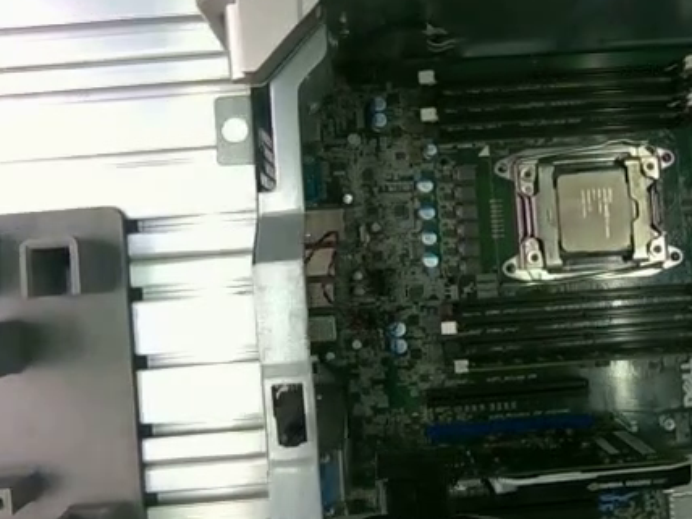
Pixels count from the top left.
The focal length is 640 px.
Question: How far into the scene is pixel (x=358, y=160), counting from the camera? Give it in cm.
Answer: Around 35.8 cm

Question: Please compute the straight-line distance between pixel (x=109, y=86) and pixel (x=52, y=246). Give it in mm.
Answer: Around 105 mm

